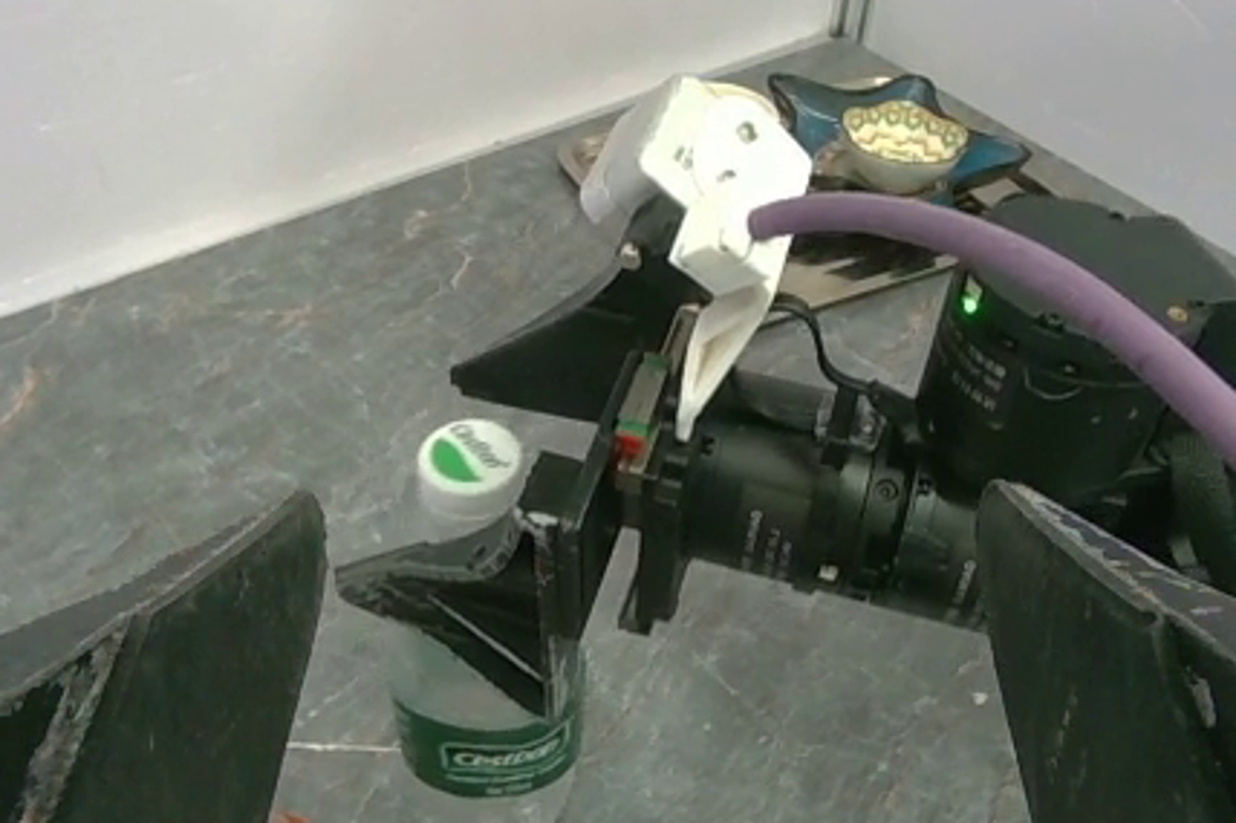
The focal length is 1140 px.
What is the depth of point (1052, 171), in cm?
94.2
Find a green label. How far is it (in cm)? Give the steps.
Pixel: (457, 760)
Edge pixels: (402, 748), (575, 751)
Size in pixels = √((575 - 402)² + (751 - 748)²) = 173 px
Actual size ≈ 6.5 cm
Distance from the camera = focal length × actual size / size in pixels = 1140 × 6.5 / 173 = 42.8 cm
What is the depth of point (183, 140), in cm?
75.8
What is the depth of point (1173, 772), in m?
0.094
